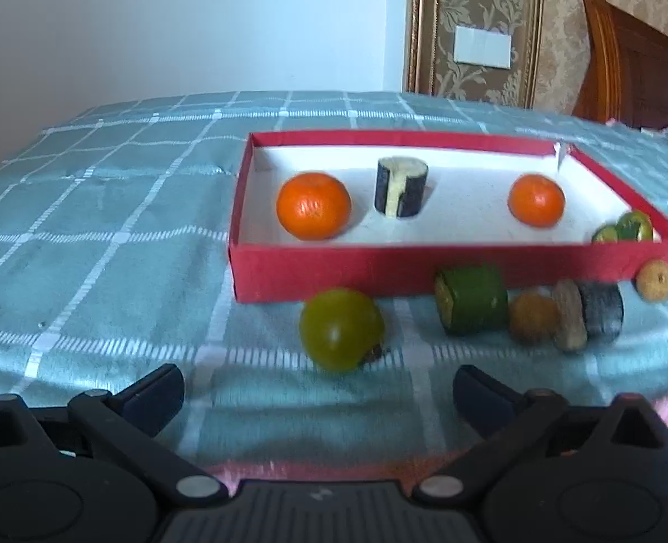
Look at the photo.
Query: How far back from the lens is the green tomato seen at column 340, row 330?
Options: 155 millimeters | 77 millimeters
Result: 155 millimeters
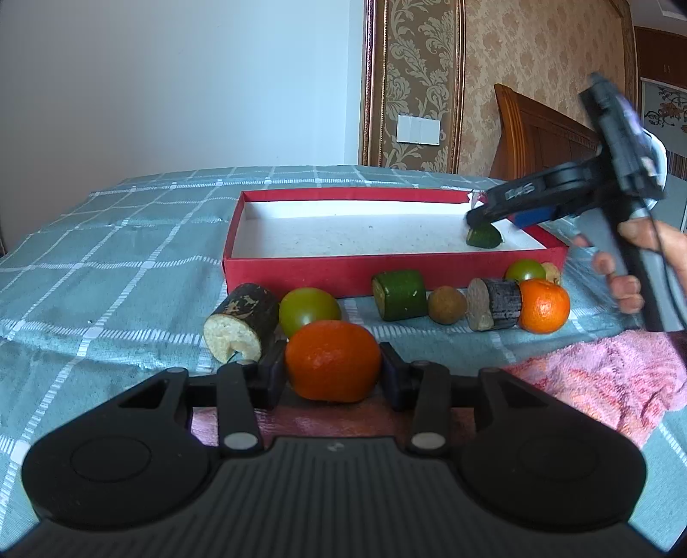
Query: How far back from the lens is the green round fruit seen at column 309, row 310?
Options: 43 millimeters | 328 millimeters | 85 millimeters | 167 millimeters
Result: 167 millimeters
